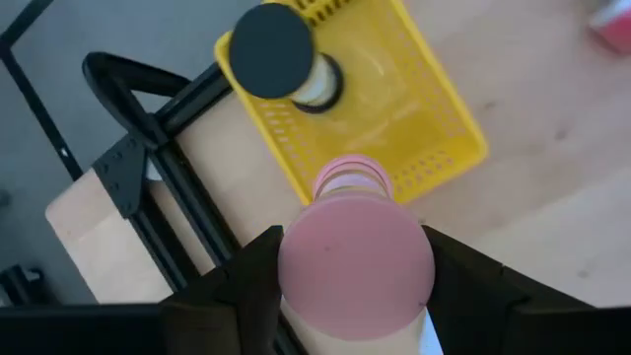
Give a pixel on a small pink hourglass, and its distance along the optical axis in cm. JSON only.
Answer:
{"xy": [355, 260], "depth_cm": 8.4}

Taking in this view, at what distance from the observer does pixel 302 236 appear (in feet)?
0.277

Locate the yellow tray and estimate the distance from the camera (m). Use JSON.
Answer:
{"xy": [434, 129], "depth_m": 0.231}

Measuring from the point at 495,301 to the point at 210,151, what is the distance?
25.8 cm

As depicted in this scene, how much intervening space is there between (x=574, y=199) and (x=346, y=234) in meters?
0.216

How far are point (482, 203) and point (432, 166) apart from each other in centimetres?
6.0

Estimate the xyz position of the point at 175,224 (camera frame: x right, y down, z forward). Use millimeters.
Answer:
(-134, 41, 298)

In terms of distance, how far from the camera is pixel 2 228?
5.159ft

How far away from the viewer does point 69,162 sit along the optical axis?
140.4 centimetres

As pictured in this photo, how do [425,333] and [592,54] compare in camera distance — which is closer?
[592,54]

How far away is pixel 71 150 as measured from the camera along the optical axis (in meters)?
1.398

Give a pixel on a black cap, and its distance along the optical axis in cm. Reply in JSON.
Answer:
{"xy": [273, 51], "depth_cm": 14.9}

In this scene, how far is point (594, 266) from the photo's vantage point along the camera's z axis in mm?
221

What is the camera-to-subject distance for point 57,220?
331mm

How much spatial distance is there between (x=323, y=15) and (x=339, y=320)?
216 millimetres

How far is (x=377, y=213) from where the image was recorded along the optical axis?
0.269ft

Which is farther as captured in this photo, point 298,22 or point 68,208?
point 68,208

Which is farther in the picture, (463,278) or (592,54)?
(592,54)

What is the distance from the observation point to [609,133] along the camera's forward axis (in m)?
0.207

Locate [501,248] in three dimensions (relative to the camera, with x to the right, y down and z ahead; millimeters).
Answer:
(135, 50, 234)
